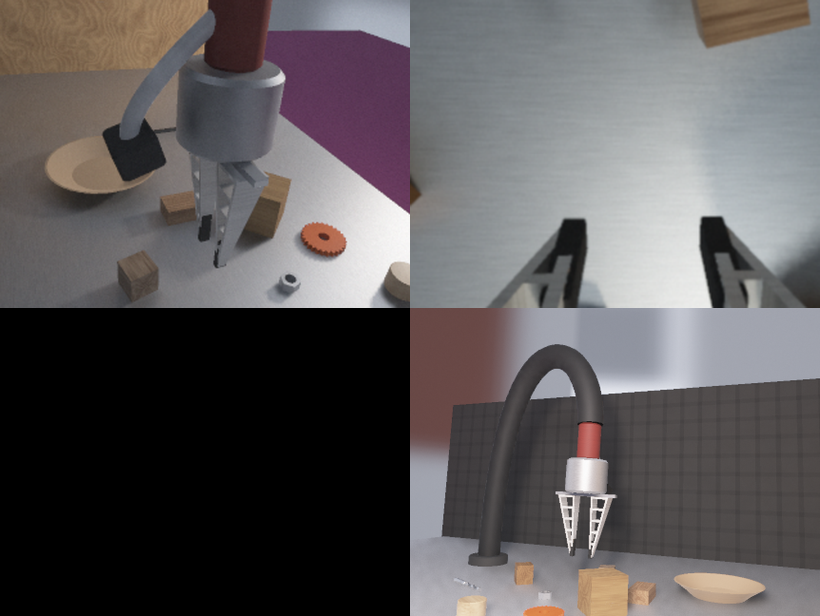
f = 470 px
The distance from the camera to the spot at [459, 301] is 212 mm.
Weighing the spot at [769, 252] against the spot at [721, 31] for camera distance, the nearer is the spot at [721, 31].
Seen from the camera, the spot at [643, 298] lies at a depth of 204 mm.
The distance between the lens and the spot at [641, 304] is 206 mm.
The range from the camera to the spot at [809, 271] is 193 mm.
